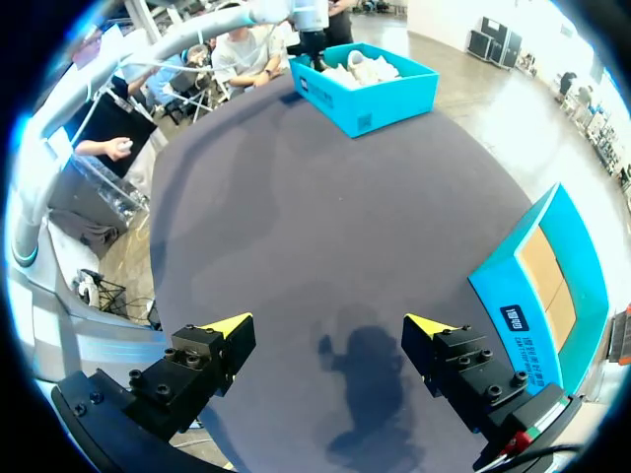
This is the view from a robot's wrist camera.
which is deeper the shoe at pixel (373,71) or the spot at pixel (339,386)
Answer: The shoe at pixel (373,71).
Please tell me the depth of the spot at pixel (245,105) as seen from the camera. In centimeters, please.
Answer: 61.8 centimeters.
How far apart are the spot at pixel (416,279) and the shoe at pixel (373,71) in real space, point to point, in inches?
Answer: 22.7 inches.
